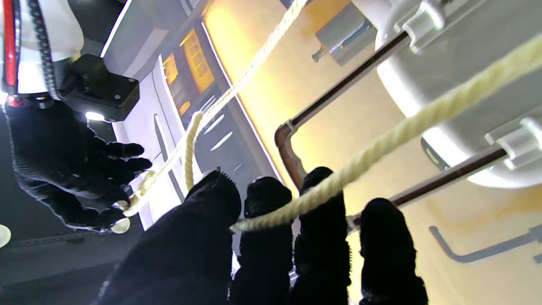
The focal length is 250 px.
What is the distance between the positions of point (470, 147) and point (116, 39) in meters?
1.259

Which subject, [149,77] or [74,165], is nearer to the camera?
[74,165]

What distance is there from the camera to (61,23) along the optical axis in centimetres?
17.0

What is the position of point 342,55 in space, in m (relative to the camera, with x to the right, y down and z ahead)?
(0.138, -0.189, 0.504)

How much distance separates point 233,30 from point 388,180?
53.6 cm

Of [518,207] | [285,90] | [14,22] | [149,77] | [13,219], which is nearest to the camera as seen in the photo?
[14,22]

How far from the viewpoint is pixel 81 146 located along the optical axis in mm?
237

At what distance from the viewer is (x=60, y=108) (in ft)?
0.704

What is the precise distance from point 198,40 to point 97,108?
62.1cm

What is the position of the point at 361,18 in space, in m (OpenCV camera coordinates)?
(0.172, -0.255, 0.499)

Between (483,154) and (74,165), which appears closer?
(483,154)

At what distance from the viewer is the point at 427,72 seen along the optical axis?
210 mm

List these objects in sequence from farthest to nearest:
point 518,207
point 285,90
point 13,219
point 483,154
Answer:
point 13,219, point 285,90, point 518,207, point 483,154

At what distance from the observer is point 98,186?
23.7 centimetres

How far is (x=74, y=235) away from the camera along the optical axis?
6.327 ft

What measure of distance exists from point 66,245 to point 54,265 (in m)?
0.165

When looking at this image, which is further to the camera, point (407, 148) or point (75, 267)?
point (75, 267)

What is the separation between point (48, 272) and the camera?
166.0 cm

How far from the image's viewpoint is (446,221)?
38.6cm

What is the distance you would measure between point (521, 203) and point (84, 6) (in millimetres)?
4088

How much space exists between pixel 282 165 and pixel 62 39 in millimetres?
414

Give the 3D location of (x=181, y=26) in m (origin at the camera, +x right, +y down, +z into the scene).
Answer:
(-0.283, -0.398, 0.800)

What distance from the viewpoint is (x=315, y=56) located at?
53.5 cm
